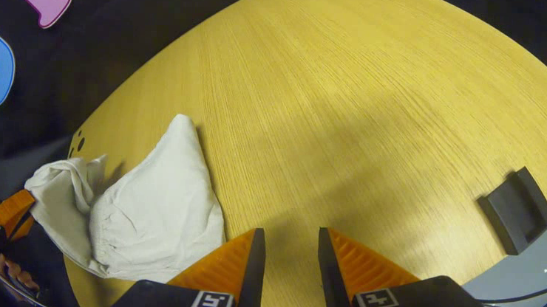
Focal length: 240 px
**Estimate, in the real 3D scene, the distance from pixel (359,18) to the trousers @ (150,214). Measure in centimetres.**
46.1

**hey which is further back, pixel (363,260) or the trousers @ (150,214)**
trousers @ (150,214)

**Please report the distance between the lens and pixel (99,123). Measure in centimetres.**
60.2

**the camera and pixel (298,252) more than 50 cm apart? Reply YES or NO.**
NO

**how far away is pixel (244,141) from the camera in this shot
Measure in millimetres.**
299

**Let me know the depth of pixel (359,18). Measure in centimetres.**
30.3

